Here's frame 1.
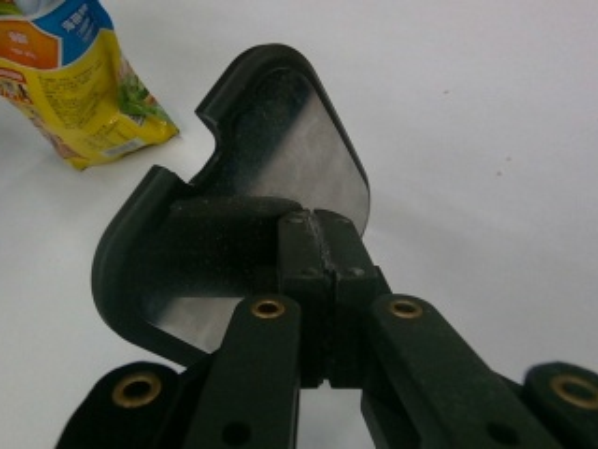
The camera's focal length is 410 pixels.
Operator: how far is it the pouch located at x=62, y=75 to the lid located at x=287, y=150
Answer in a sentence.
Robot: The vector from the pouch located at x=62, y=75 to the lid located at x=287, y=150 has a length of 17.3 cm.
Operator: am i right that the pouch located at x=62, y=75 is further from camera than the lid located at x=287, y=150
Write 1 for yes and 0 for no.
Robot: 1
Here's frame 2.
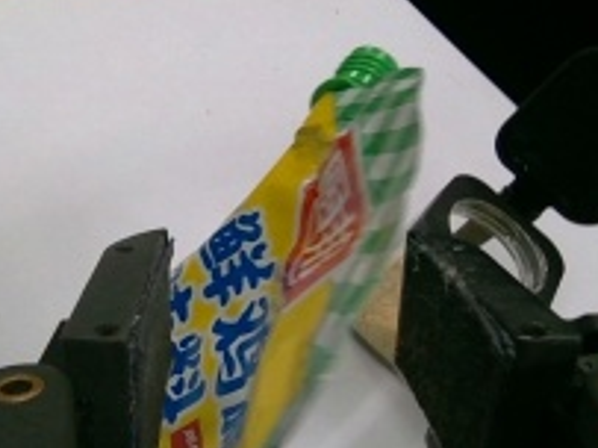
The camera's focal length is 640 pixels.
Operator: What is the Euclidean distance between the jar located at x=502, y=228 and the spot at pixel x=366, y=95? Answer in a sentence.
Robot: The direct distance between the jar located at x=502, y=228 and the spot at pixel x=366, y=95 works out to 21.5 cm.
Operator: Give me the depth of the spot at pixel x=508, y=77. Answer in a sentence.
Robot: In camera coordinates, the spot at pixel x=508, y=77 has a depth of 94.7 cm.
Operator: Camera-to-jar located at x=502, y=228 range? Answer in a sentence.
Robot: Along the camera's viewing axis, the jar located at x=502, y=228 is 34.9 cm out.
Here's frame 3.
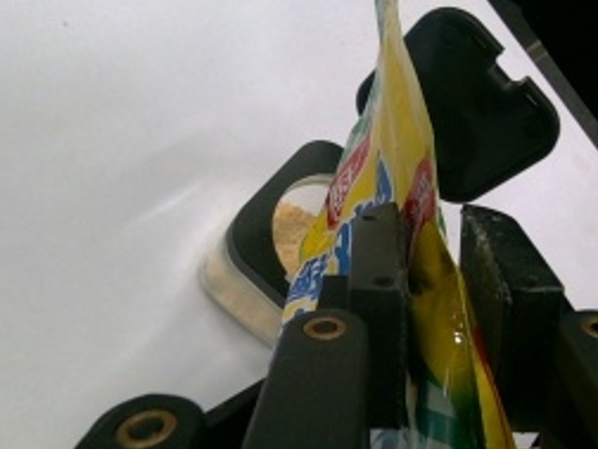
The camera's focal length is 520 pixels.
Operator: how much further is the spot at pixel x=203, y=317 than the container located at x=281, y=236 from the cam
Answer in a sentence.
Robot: The camera's distance to the spot at pixel x=203, y=317 is greater than its distance to the container located at x=281, y=236 by 5.2 cm.
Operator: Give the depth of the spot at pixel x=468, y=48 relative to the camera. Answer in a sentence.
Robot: The spot at pixel x=468, y=48 lies at roughly 18.9 cm from the camera.
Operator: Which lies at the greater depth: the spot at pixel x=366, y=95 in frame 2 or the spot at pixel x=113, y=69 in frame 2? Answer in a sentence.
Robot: From the camera's viewpoint, the farther of the spot at pixel x=366, y=95 in frame 2 and the spot at pixel x=113, y=69 in frame 2 is the spot at pixel x=113, y=69 in frame 2.
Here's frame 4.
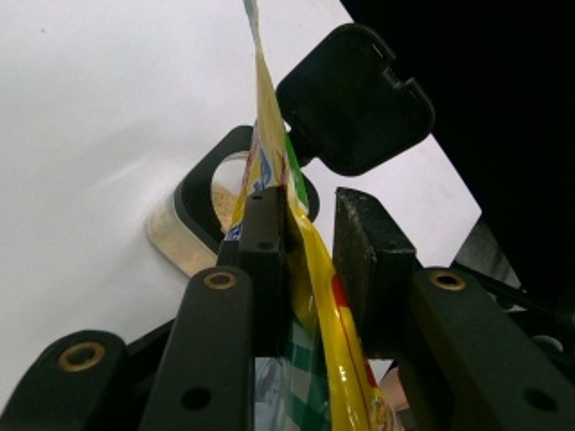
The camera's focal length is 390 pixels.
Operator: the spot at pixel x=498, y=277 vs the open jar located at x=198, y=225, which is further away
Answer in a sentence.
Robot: Comparing the open jar located at x=198, y=225 and the spot at pixel x=498, y=277, the more distant object is the spot at pixel x=498, y=277.
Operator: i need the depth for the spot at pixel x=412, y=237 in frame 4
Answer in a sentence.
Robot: From where the picture was taken, the spot at pixel x=412, y=237 in frame 4 is about 41.2 cm away.
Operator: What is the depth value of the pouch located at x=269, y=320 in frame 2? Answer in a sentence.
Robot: The depth at the pouch located at x=269, y=320 in frame 2 is 14.5 cm.
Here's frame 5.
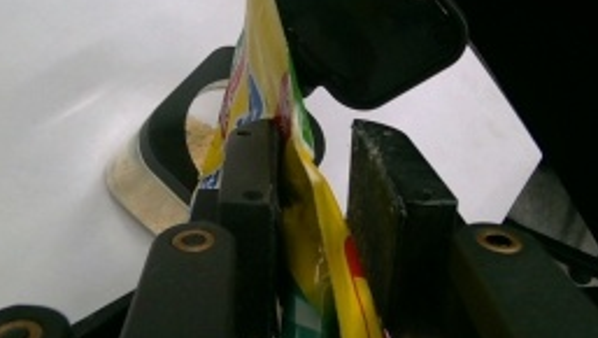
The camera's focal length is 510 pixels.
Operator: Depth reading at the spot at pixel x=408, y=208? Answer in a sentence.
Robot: From the viewpoint of this photo, the spot at pixel x=408, y=208 is 7.9 cm away.
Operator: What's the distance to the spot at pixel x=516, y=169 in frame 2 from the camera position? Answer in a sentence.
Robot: The distance from the camera to the spot at pixel x=516, y=169 in frame 2 is 35.7 cm.
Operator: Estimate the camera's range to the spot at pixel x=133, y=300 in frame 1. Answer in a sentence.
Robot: The camera sees the spot at pixel x=133, y=300 in frame 1 at a depth of 10.1 cm.
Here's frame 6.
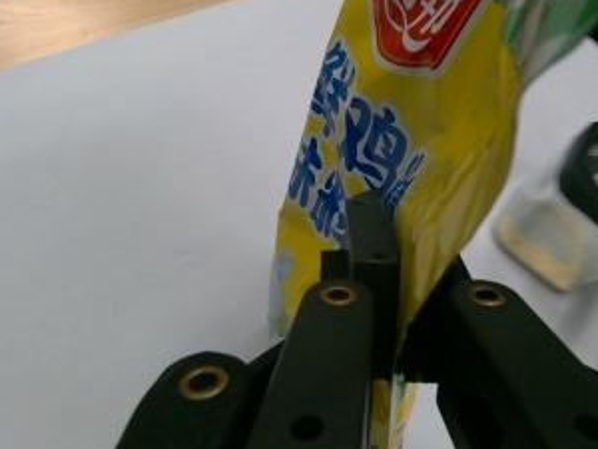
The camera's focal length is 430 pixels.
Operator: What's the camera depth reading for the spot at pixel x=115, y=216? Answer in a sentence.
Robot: Relative to the camera, the spot at pixel x=115, y=216 sits at a depth of 24.8 cm.
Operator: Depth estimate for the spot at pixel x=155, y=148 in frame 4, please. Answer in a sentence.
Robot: From where the picture was taken, the spot at pixel x=155, y=148 in frame 4 is about 28.2 cm away.
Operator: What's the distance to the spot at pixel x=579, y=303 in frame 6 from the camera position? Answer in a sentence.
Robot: The camera's distance to the spot at pixel x=579, y=303 in frame 6 comes out to 29.0 cm.
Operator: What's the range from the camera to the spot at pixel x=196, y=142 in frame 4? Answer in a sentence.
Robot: The picture puts the spot at pixel x=196, y=142 in frame 4 at a depth of 30.2 cm.
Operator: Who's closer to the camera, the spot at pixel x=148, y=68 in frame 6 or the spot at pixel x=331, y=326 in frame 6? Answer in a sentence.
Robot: Between the spot at pixel x=148, y=68 in frame 6 and the spot at pixel x=331, y=326 in frame 6, the one that comes first in depth is the spot at pixel x=331, y=326 in frame 6.
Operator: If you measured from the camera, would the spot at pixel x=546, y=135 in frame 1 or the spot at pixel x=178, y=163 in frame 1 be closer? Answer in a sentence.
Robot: Between the spot at pixel x=546, y=135 in frame 1 and the spot at pixel x=178, y=163 in frame 1, the one that comes first in depth is the spot at pixel x=546, y=135 in frame 1.
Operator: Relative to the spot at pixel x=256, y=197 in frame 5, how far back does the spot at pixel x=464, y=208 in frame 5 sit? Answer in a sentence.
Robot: The camera's distance to the spot at pixel x=464, y=208 in frame 5 is greater than its distance to the spot at pixel x=256, y=197 in frame 5 by 33.6 cm.
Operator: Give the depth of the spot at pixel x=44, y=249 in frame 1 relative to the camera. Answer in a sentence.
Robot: The spot at pixel x=44, y=249 in frame 1 sits 29.6 cm from the camera.
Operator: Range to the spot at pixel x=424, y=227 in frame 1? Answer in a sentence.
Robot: Seen from the camera, the spot at pixel x=424, y=227 in frame 1 lies at a depth of 22.8 cm.
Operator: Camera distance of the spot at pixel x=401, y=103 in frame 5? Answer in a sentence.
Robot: The estimated depth of the spot at pixel x=401, y=103 in frame 5 from the camera is 41.0 cm.
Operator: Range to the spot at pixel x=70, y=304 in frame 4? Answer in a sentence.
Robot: The distance between the lens and the spot at pixel x=70, y=304 in frame 4 is 22.8 cm.
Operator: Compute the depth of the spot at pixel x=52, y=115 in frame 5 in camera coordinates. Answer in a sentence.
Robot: From where the picture was taken, the spot at pixel x=52, y=115 in frame 5 is about 25.9 cm away.
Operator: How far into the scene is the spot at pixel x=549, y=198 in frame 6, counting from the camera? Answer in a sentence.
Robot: The estimated depth of the spot at pixel x=549, y=198 in frame 6 from the camera is 25.2 cm.
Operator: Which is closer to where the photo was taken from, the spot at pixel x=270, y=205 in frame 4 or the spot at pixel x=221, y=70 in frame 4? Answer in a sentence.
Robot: In the comparison between the spot at pixel x=270, y=205 in frame 4 and the spot at pixel x=221, y=70 in frame 4, the closer to the camera is the spot at pixel x=270, y=205 in frame 4.
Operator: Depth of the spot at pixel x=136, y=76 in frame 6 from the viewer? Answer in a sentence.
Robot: Along the camera's viewing axis, the spot at pixel x=136, y=76 in frame 6 is 29.8 cm out.
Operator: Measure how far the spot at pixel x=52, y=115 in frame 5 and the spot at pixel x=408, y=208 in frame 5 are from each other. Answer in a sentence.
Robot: The estimated distance from the spot at pixel x=408, y=208 in frame 5 to the spot at pixel x=52, y=115 in frame 5 is 23.5 cm.
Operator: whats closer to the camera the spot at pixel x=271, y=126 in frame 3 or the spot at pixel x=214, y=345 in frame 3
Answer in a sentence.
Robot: Weighing the spot at pixel x=271, y=126 in frame 3 against the spot at pixel x=214, y=345 in frame 3 for camera distance, the nearer is the spot at pixel x=214, y=345 in frame 3.
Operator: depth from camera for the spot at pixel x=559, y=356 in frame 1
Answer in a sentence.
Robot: Looking through the camera, the spot at pixel x=559, y=356 in frame 1 is about 18.5 cm away.
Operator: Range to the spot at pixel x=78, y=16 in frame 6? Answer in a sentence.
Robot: The spot at pixel x=78, y=16 in frame 6 appears at a camera distance of 33.7 cm.
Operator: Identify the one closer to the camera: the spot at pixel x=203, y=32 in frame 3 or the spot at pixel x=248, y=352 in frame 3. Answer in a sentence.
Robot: Looking at the spot at pixel x=203, y=32 in frame 3 and the spot at pixel x=248, y=352 in frame 3, the camera sits closer to the spot at pixel x=248, y=352 in frame 3.
